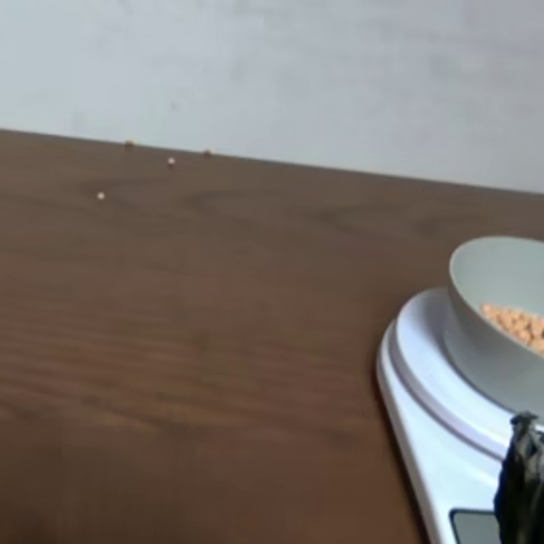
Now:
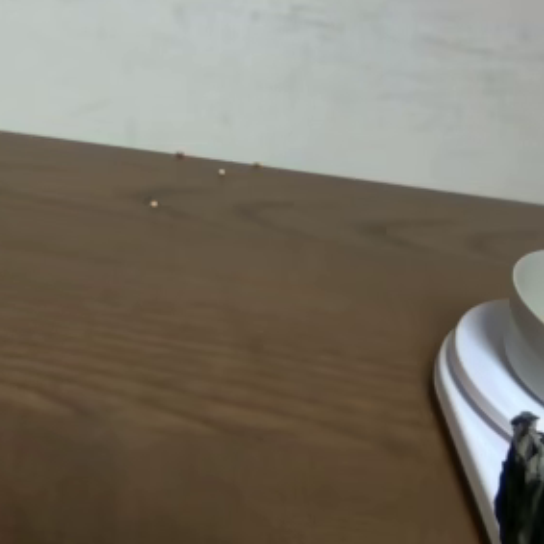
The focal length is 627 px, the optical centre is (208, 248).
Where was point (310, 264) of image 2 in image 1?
[258, 254]
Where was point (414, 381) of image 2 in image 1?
[357, 370]
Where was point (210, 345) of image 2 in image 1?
[156, 340]
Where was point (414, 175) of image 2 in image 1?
[362, 162]
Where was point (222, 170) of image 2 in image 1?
[171, 158]
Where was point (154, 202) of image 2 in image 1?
[102, 194]
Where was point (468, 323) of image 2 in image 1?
[408, 313]
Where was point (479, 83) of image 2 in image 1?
[424, 71]
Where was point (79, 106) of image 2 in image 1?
[23, 96]
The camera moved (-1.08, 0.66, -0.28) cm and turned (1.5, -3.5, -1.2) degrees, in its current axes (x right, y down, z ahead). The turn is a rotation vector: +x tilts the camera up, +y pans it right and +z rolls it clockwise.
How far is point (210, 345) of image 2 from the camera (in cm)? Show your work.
Match in image 1: (156, 340)
Lens distortion: small
Without the rotation = (156, 340) rotated by (-1.5, 3.5, 1.2) degrees = (192, 356)
Disparity in x = 192 - 210 = -18 px
Pixels from centre = 192 - 208 = -16 px
Depth = (focal length * move right - pixels from centre * move ahead) / disparity = (627 * (-1.08) - (-16) * (-0.28)) / (-18) = (-677.16 - 4.48) / (-18) = -681.64 / (-18) = 37.9 cm
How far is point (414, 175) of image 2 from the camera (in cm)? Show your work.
Match in image 1: (362, 162)
Lens distortion: small
Without the rotation = (362, 162) rotated by (-1.5, 3.5, 1.2) degrees = (404, 181)
Disparity in x = 404 - 414 = -10 px
Pixels from centre = 404 - 208 = 196 px
Depth = (focal length * move right - pixels from centre * move ahead) / disparity = (627 * (-1.08) - 196 * (-0.28)) / (-10) = (-677.16 - (-54.88)) / (-10) = -622.28 / (-10) = 62.2 cm
